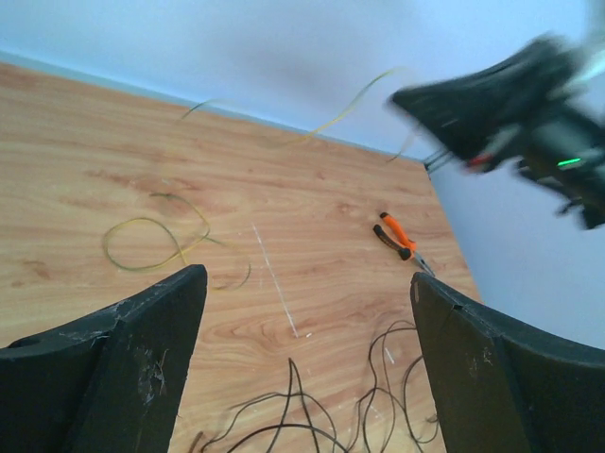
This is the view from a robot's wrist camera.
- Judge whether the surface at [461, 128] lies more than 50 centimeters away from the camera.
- no
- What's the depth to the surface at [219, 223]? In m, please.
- The camera is 0.482 meters from the surface at [219, 223].
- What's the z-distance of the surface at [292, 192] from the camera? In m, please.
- Approximately 0.594 meters.
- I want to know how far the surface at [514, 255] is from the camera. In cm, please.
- The surface at [514, 255] sits about 86.6 centimeters away.
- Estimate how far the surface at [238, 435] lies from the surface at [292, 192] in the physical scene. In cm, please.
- 35.0 centimeters or so.
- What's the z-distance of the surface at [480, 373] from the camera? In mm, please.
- Somewhere near 87 millimeters.
